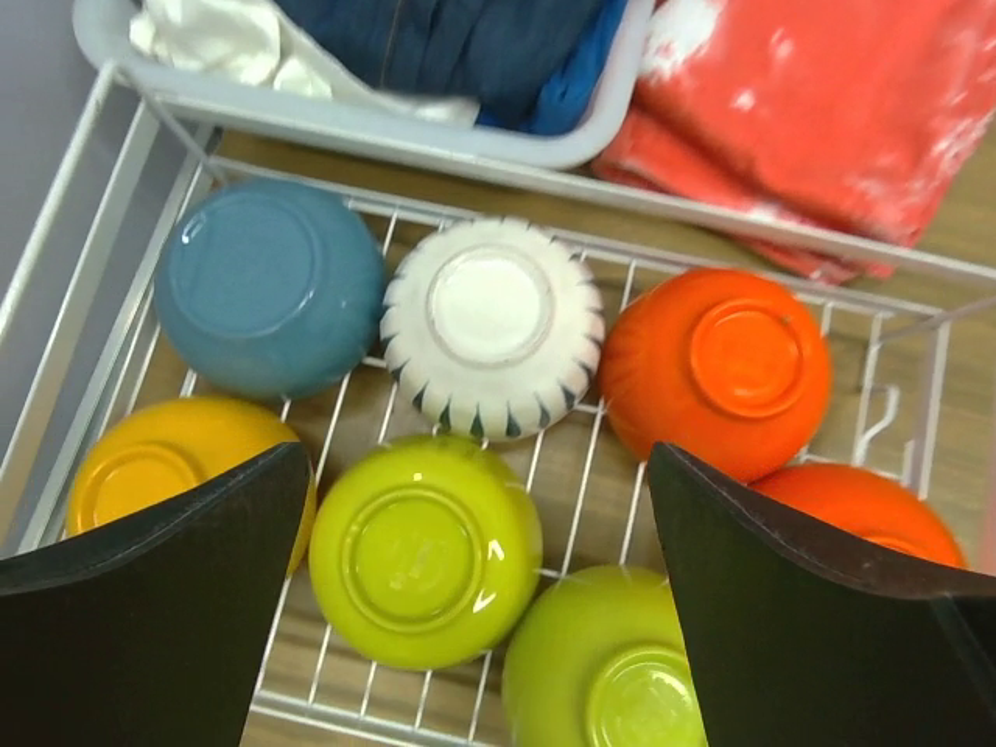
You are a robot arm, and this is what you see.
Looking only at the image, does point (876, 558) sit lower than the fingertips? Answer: Yes.
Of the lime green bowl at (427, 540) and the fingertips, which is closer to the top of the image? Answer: The fingertips.
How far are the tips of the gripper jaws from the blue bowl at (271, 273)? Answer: 177 mm.
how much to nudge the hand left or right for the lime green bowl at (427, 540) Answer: Left 25 mm.
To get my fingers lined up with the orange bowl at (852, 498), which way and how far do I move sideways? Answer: Right 159 mm.
